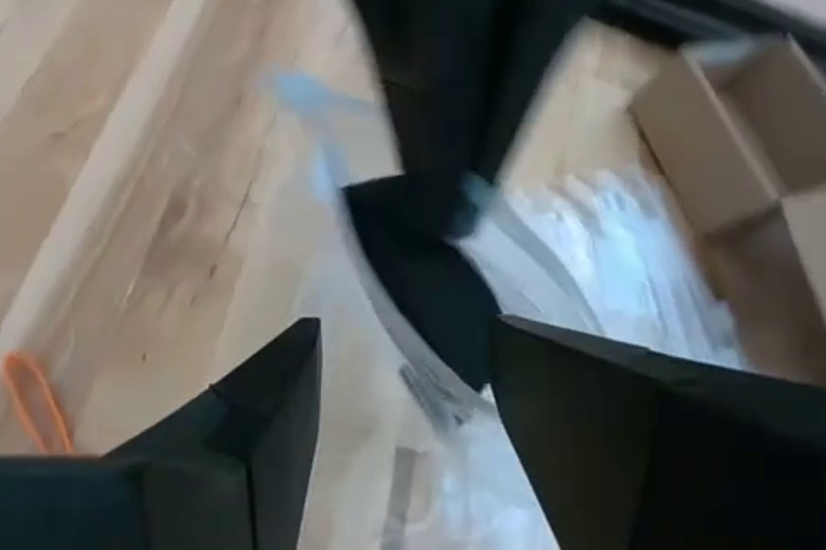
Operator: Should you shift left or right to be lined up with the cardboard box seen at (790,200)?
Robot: right
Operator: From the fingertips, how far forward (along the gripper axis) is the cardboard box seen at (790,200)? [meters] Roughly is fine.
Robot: 0.20 meters
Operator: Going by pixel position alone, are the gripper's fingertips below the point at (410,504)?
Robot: no
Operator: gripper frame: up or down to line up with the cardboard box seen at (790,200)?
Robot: down
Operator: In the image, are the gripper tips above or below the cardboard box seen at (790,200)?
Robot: below
